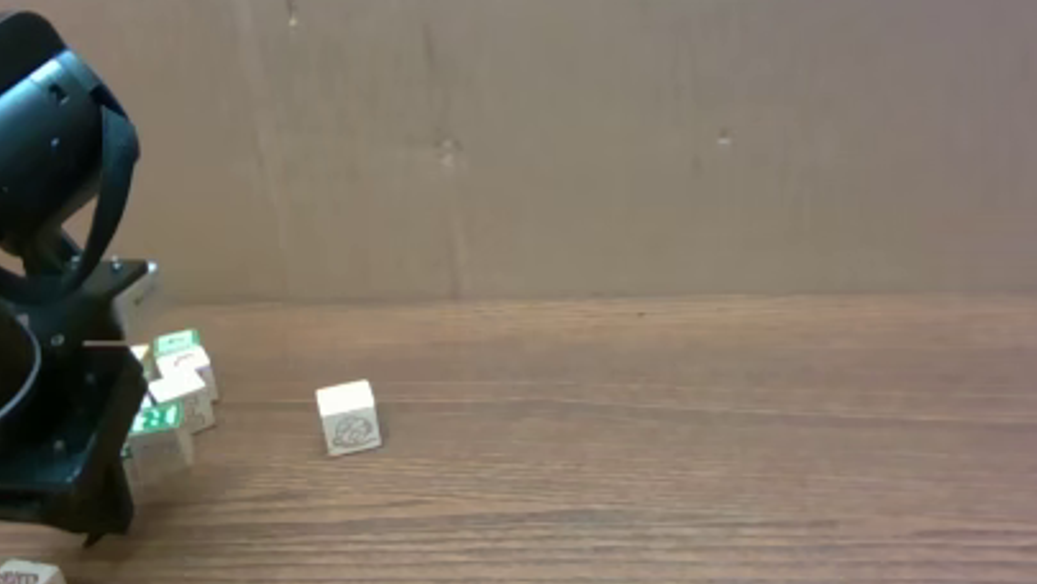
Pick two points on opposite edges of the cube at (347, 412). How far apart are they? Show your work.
Physical size ≈ 3.8 cm
Opposite edges: (341, 384), (356, 449)
Size in pixels = √((356 − 341)² + (449 − 384)²) = 67 px
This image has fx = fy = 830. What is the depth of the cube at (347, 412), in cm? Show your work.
Distance from the camera = focal length × physical size ÷ size in pixels = 830 × 3.8 ÷ 67 = 47.1 cm
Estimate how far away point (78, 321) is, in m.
0.348
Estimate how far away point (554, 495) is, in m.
0.414
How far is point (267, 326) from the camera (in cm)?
65.5
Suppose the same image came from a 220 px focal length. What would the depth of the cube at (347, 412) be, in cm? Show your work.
Distance from the camera = focal length × physical size ÷ size in pixels = 220 × 3.8 ÷ 67 = 12.5 cm
